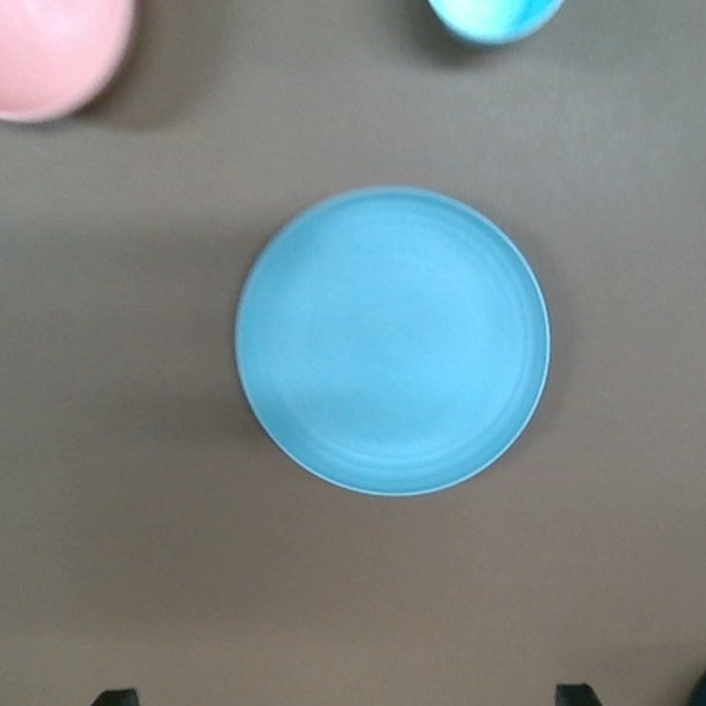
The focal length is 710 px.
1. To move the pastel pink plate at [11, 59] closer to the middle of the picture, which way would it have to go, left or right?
right
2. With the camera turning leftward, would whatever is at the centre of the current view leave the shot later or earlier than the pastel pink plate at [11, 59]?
earlier
